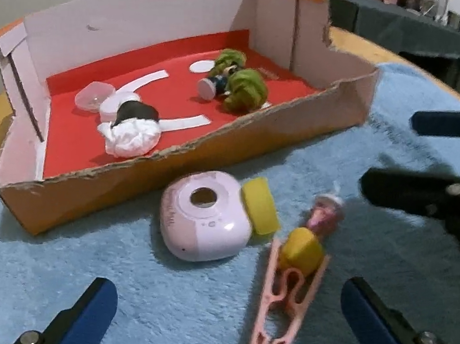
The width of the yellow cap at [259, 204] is 0.014 m.
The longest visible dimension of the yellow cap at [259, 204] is 0.029 m.
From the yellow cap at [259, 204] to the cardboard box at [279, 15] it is 0.253 m.
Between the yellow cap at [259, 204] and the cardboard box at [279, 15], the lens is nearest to the yellow cap.
